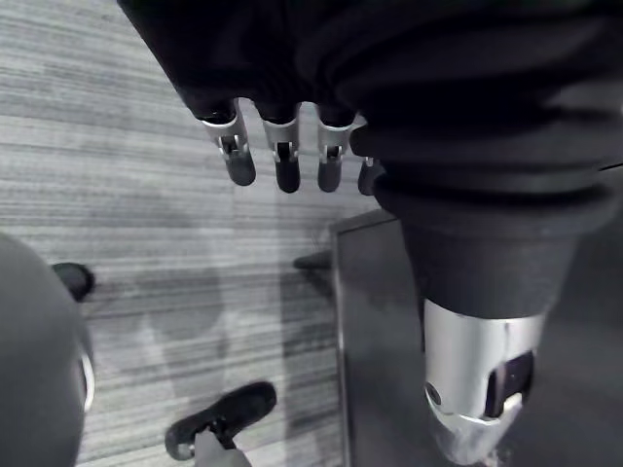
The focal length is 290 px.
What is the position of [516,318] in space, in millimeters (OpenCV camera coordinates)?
(49, 19, 73)

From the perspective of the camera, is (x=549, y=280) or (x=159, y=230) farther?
(x=159, y=230)

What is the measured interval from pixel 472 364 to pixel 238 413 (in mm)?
568

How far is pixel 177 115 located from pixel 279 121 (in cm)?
53.9

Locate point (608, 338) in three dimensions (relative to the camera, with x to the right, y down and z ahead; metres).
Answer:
(0.151, 0.050, 0.150)

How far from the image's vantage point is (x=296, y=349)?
643 millimetres

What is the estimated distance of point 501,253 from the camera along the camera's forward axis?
6.2cm

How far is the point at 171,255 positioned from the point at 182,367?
207mm

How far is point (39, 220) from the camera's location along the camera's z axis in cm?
46.3

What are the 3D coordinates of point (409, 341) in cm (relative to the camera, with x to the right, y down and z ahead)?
(8.7, 9.5, 28.2)

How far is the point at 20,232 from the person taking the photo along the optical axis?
0.450 m

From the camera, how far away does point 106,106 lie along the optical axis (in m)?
0.524

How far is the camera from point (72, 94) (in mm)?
502

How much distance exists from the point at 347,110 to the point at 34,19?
70.4 centimetres

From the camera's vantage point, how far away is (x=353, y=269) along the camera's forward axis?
36.9 cm

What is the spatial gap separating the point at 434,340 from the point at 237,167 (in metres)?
0.130

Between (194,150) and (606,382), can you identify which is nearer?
(606,382)

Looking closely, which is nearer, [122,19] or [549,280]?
[549,280]

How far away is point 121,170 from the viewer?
524mm

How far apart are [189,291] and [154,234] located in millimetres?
122

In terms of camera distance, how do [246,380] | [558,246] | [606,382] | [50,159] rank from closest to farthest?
[558,246] < [606,382] < [50,159] < [246,380]

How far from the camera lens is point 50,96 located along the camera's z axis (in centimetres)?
48.7

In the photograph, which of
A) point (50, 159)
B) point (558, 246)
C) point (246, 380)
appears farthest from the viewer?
point (246, 380)
